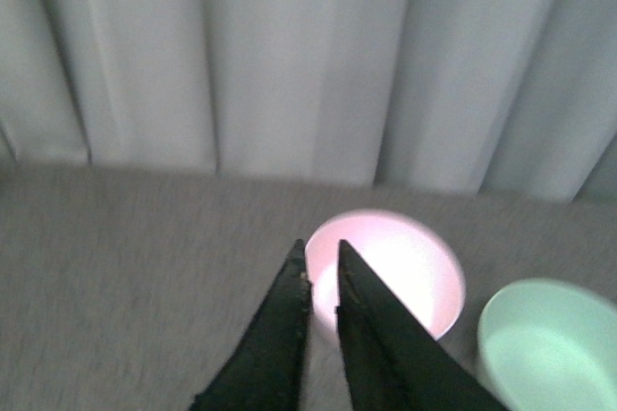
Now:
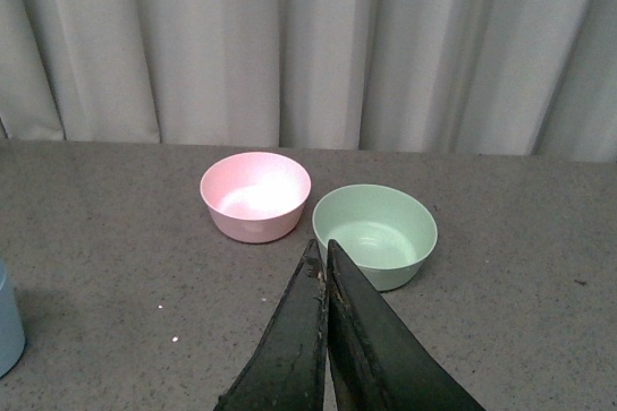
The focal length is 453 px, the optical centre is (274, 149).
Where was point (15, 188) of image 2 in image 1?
[26, 242]
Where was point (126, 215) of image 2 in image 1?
[183, 302]
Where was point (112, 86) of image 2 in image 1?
[159, 102]
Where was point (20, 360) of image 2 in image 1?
out of view
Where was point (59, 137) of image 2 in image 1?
[83, 158]
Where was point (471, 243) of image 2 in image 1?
out of view
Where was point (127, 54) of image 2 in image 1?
[184, 62]
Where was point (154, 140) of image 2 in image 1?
[210, 169]
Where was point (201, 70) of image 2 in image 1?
[286, 87]
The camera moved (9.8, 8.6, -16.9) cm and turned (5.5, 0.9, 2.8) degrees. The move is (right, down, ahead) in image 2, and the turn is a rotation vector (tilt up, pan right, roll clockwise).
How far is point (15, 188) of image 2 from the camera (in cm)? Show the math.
In image 1: (26, 242)
Lens distortion: small
Corrected for the turn = (26, 242) rotated by (-5.5, -0.9, -2.8) degrees = (16, 302)
Disparity in y = 302 - 188 = 114 px
Pixels from centre = 302 - 149 = 153 px
Depth = (focal length · move down - pixels from centre · move ahead) / disparity = (453 · 8.6 - 153 · (-16.9)) / 114 = (3895.8 - (-2585.7)) / 114 = 6481.5 / 114 = 56.9 cm
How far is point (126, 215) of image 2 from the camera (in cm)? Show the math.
In image 1: (183, 302)
Lens distortion: small
Corrected for the turn = (183, 302) rotated by (-5.5, -0.9, -2.8) degrees = (181, 358)
Disparity in y = 358 - 215 = 143 px
Pixels from centre = 358 - 149 = 209 px
Depth = (focal length · move down - pixels from centre · move ahead) / disparity = (453 · 8.6 - 209 · (-16.9)) / 143 = (3895.8 - (-3532.1)) / 143 = 7427.9 / 143 = 51.9 cm
